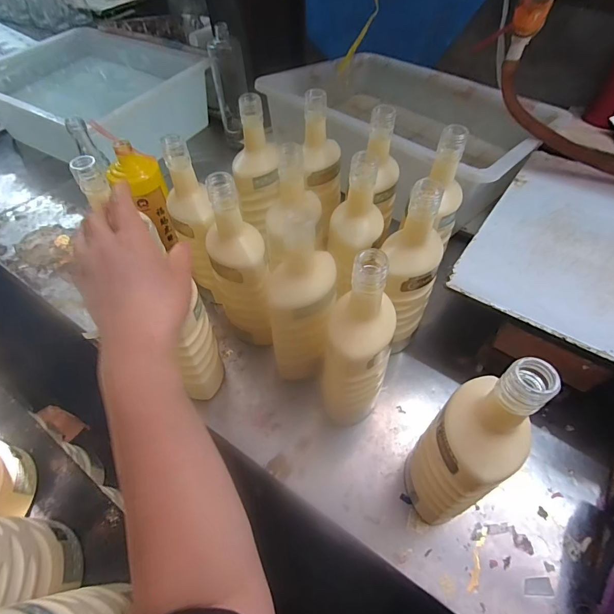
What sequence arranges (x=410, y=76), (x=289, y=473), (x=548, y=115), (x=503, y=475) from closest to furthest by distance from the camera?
(x=503, y=475), (x=289, y=473), (x=548, y=115), (x=410, y=76)

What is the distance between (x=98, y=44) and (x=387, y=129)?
3.538ft

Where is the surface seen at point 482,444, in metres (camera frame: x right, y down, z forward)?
(0.137, 0.109, 0.278)

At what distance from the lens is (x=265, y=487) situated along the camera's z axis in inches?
16.87

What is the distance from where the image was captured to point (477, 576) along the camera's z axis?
367 mm

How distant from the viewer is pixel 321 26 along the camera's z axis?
0.931 meters

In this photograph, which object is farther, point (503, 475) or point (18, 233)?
point (18, 233)

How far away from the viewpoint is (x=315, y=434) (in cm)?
47.5

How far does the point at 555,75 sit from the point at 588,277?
21.30 inches

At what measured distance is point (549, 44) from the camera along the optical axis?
0.746 meters

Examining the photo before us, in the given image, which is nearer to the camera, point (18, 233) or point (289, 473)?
point (289, 473)

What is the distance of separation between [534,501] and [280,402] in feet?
1.087

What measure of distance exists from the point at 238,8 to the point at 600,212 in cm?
74.3

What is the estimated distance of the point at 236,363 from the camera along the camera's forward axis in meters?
0.546

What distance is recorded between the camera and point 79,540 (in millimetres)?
394

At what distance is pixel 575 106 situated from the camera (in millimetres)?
763

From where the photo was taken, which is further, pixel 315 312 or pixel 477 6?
pixel 477 6

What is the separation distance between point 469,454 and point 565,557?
238mm

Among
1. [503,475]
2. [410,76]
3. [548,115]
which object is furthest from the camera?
[410,76]

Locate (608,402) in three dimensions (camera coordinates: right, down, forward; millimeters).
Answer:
(398, 129, 474)

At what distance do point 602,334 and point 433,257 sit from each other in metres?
0.206

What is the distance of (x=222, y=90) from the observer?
837 mm

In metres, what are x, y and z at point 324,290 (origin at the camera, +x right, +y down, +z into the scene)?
(0.020, -0.017, 0.404)
